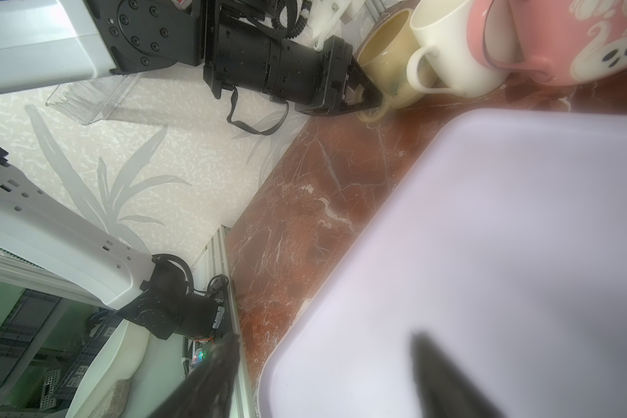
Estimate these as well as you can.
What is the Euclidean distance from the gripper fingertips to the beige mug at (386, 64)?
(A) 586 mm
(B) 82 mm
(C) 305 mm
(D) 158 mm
(C) 305 mm

